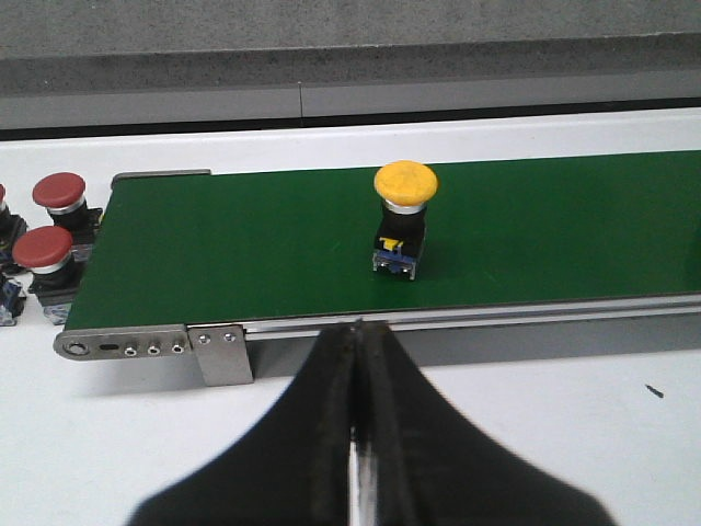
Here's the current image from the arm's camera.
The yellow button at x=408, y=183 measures 4 cm across.
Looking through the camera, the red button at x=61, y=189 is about 42 cm away.
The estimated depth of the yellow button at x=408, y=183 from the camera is 33 cm.
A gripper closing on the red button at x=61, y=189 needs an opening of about 4 cm.
